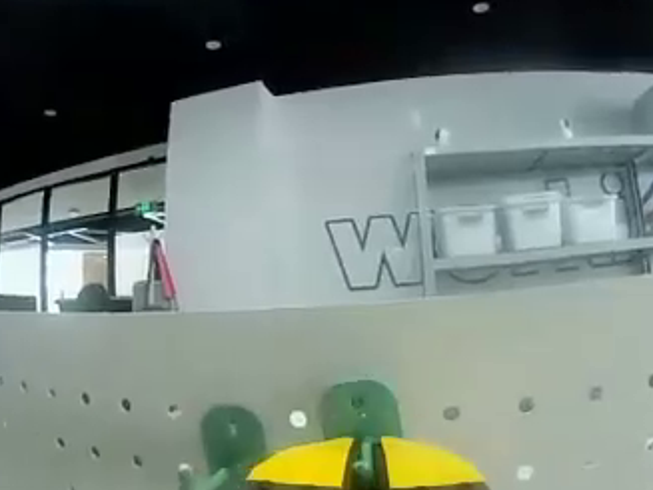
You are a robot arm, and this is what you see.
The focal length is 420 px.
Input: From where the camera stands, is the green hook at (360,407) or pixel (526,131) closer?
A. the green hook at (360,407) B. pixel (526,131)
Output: A.
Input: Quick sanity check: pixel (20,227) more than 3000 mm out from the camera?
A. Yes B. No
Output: A.
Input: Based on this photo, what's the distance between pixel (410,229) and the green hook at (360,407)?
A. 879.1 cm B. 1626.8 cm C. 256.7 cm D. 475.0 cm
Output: C.
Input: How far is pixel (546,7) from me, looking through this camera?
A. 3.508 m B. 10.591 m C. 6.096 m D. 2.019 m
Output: D.
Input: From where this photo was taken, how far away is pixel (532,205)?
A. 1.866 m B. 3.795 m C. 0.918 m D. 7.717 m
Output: A.
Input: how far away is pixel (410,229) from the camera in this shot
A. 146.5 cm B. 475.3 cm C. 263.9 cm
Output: C.
